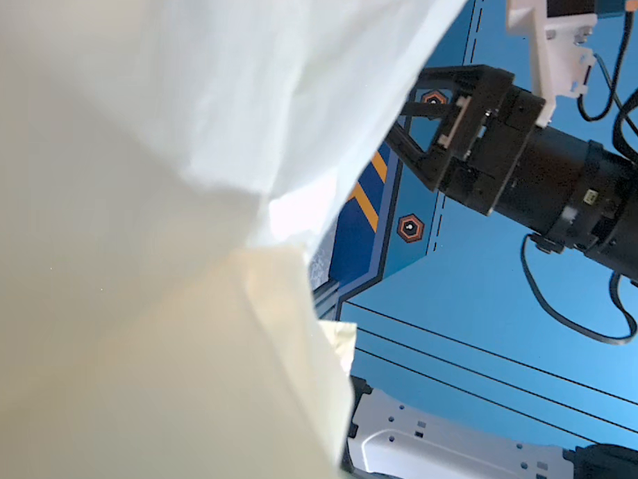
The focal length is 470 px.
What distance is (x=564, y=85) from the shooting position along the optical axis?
287 mm

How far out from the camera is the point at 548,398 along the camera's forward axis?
780 millimetres

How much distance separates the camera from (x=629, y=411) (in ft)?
2.438

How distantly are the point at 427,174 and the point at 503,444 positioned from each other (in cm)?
31.5

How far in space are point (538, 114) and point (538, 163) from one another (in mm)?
25

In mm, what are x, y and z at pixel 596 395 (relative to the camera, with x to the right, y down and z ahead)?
(403, 206, 755)

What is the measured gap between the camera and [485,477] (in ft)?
1.499

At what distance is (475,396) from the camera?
2.699 feet

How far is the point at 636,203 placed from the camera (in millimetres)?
254

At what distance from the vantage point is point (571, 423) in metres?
0.775

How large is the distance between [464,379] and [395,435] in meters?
0.371

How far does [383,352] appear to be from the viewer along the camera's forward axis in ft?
2.852

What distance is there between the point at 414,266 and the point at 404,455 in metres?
0.384

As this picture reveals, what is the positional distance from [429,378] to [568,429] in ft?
0.679

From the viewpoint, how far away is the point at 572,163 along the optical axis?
10.17 inches

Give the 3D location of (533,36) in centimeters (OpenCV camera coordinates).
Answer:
(13.1, -11.8, 28.5)

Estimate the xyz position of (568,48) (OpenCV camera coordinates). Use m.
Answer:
(0.148, -0.108, 0.280)
